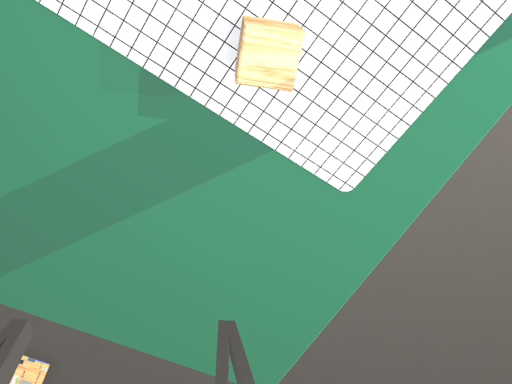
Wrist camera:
Prompt: am I lined up on the cube to within 3 cm
Response: No.

Prompt: Am I, at my fingertips, closer than 40 cm to the surface at (217, 175)?
Response: Yes.

Prompt: i need the depth for the cube
In cm, please. Just the number.
Response: 29.4

Prompt: Up or down in my own frame, to aim at the surface at (256, 37)?
Response: up

Prompt: teleop check: sideways distance from claw to the surface at (256, 37)? In cm, please. Just the number. Positive means left.
Response: -3.7

